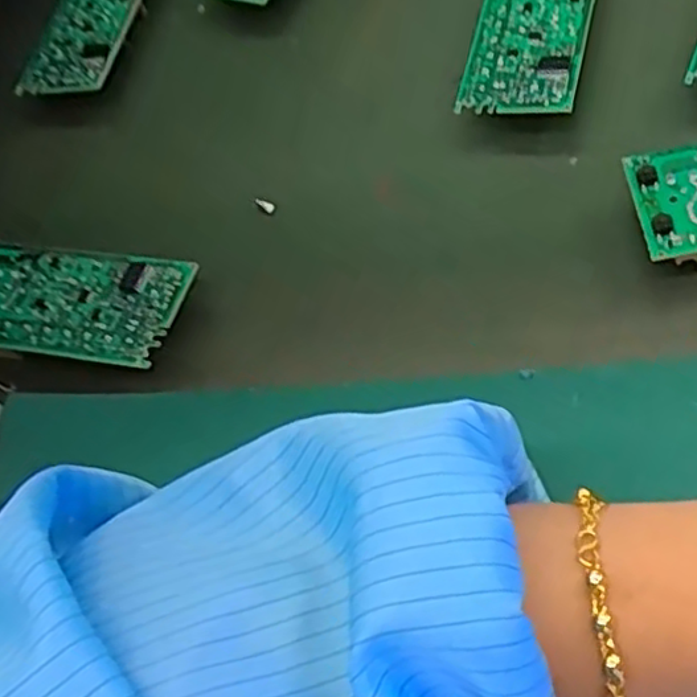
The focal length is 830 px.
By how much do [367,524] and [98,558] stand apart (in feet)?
0.272

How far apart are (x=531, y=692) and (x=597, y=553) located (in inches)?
1.58

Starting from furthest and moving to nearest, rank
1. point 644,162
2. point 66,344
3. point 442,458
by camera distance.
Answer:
point 66,344, point 644,162, point 442,458

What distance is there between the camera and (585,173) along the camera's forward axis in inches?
12.90

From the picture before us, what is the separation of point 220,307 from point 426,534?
0.188m

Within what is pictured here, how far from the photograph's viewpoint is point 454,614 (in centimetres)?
15.9

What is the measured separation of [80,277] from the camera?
34.7cm

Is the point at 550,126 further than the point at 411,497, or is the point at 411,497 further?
the point at 550,126

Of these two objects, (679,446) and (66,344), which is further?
(66,344)

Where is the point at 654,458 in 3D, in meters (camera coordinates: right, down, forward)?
(0.093, 0.033, 0.242)

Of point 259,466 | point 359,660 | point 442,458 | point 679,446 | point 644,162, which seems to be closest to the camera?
point 359,660

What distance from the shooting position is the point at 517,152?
1.127ft

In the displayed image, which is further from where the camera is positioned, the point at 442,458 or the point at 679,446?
the point at 679,446

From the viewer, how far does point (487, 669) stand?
0.524ft

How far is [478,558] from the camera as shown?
0.539 ft

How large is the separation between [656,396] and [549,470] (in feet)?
0.168

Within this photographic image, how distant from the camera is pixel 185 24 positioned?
47.0cm

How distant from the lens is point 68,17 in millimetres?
444

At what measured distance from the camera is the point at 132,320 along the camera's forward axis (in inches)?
12.93

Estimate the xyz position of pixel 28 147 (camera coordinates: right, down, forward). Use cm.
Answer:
(-15.7, -9.8, 44.9)

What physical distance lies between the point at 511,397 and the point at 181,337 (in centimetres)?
13.6

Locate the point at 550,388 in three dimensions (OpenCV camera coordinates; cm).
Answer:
(6.6, 1.3, 26.4)
